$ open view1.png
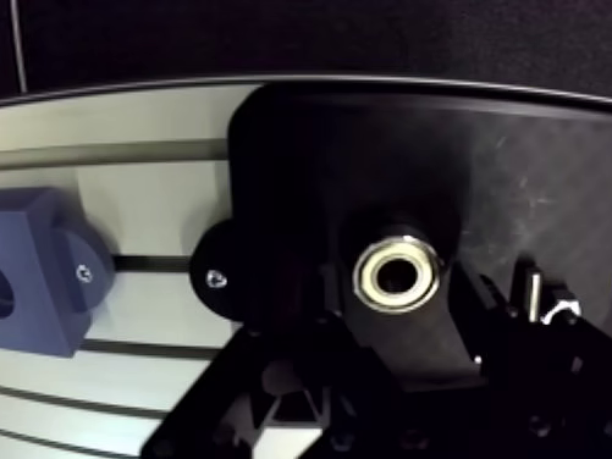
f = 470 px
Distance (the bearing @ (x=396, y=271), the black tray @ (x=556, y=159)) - 7.8 centimetres
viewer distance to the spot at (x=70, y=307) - 18.9 centimetres
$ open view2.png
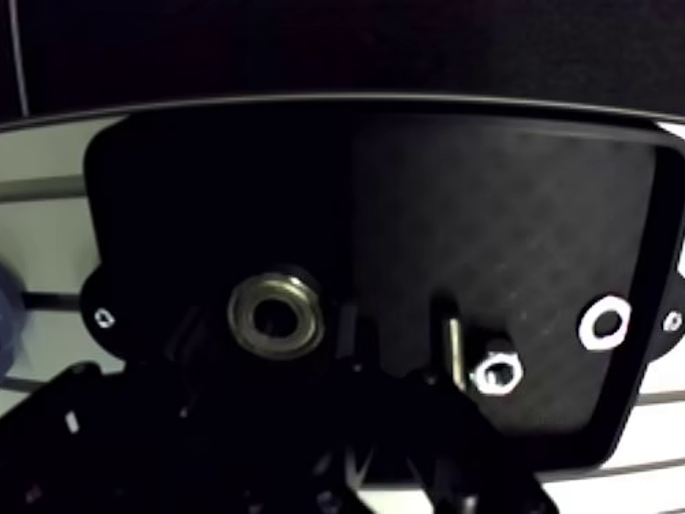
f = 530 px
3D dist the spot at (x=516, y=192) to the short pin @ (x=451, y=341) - 5.6 centimetres
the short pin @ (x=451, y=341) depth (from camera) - 17.7 centimetres
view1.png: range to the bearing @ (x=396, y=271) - 17.6 centimetres
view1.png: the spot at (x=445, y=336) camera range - 20.3 centimetres
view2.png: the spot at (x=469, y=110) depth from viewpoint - 14.8 centimetres
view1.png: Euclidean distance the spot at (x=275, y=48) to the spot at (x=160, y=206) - 7.7 centimetres
